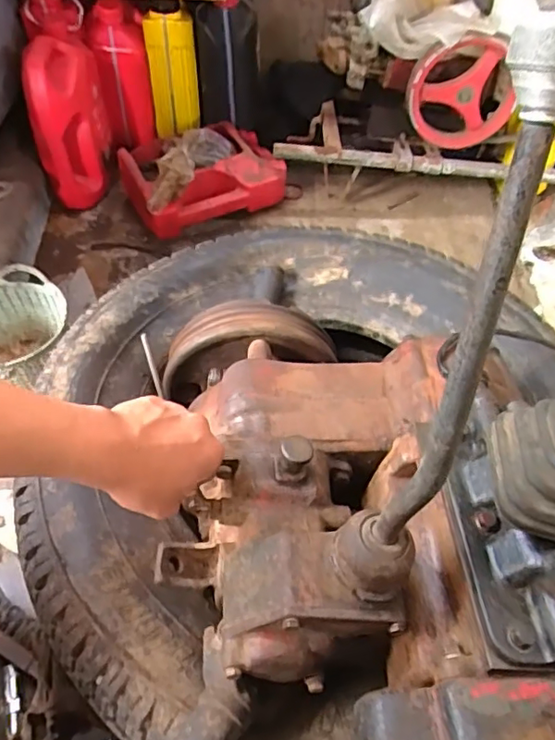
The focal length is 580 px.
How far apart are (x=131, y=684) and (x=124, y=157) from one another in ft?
2.849

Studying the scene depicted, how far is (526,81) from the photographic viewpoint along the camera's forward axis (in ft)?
0.732

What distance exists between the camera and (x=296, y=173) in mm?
1126

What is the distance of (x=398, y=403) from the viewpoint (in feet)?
1.886

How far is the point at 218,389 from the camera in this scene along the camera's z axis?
610mm

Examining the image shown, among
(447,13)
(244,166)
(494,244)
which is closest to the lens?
(494,244)

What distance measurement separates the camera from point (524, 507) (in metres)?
0.383

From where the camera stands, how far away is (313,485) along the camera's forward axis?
515 millimetres

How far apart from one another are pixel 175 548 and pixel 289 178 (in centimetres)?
80.4

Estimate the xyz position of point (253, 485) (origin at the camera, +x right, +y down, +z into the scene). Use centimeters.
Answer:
(-2.1, 10.2, 51.0)

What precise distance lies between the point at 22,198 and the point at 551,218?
941 mm

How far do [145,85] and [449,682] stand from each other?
112.8cm

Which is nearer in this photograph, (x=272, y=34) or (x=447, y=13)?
(x=447, y=13)

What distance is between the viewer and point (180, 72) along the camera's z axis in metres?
1.074

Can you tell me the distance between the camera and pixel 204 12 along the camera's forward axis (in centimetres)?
97.2

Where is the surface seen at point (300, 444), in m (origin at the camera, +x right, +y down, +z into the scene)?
(0.019, 0.064, 0.495)

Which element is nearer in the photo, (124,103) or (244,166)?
(244,166)

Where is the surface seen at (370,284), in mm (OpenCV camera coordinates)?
(126, -116, 782)

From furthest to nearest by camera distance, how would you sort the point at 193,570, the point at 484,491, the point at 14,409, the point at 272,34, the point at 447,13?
the point at 272,34, the point at 447,13, the point at 193,570, the point at 484,491, the point at 14,409

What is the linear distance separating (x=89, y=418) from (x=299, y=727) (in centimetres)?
33.1

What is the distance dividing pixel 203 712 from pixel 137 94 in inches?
42.72

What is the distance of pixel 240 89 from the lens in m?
1.067
